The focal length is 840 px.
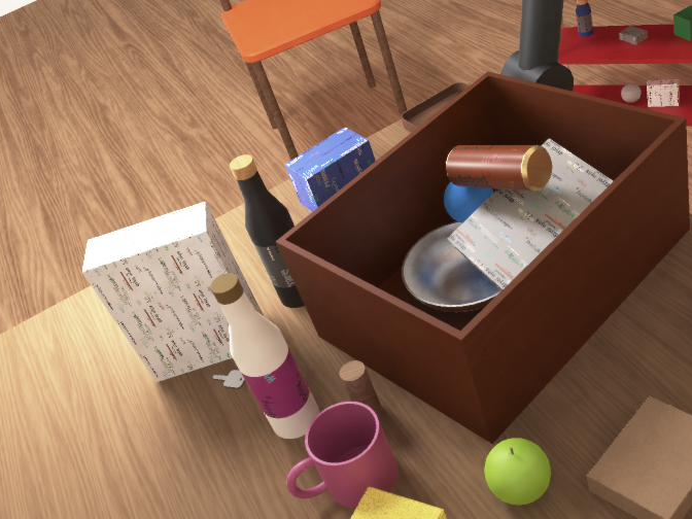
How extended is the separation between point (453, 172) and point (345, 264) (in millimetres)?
182

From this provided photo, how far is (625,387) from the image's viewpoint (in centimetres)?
90.8

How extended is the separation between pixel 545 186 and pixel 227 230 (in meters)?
0.55

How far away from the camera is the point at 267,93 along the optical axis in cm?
250.0

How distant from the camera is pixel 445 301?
42.51 inches

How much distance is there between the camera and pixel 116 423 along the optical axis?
1101 mm

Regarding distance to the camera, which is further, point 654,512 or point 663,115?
point 663,115

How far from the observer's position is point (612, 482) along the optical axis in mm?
798

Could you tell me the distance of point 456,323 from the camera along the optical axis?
3.446 ft

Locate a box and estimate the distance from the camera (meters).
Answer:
(659, 462), 0.798 meters

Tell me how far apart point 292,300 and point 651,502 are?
553mm

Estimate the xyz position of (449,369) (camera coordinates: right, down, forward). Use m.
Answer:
(0.107, 0.114, 0.864)

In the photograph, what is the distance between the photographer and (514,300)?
0.84m

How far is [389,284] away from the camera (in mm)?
1142

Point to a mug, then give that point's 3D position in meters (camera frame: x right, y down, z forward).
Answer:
[341, 444], at (-0.005, 0.208, 0.941)

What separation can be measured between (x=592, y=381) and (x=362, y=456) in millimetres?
278

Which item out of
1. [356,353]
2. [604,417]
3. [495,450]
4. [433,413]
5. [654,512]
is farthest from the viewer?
[356,353]

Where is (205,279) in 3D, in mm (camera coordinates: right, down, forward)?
(-174, 25, 1040)

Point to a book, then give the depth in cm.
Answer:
(527, 217), 101.4 cm
